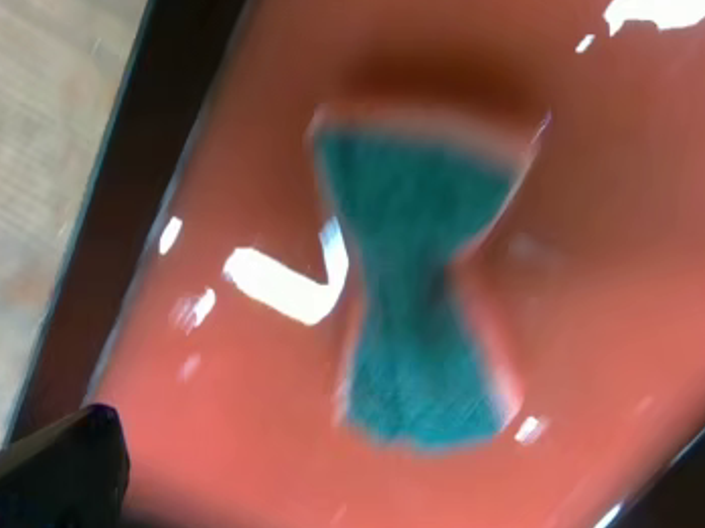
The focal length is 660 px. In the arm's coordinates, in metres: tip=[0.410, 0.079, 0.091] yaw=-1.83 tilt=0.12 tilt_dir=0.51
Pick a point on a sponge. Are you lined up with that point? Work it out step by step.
Sponge: pixel (418, 187)
Spot straight below the gripper: (466, 249)
Error right in the picture ≈ -0.010 m
Error up in the picture ≈ 0.016 m
Picture right, in the arm's axes = (cos(yaw), sin(yaw)) = (cos(-1.83), sin(-1.83)) = (-0.256, -0.967)
Picture up, in the arm's axes = (-sin(yaw), cos(yaw)) = (0.967, -0.256)
Move = error right · picture right + error up · picture up = -0.010 · (-0.256, -0.967) + 0.016 · (0.967, -0.256) = (0.018, 0.006) m
Goal = tip + move = (0.410, 0.079) + (0.018, 0.006) = (0.428, 0.085) m
Length of the move = √(0.018² + 0.006²) = 0.019 m
Lined up (within 0.02 m)? 0.019 < 0.02, so yes
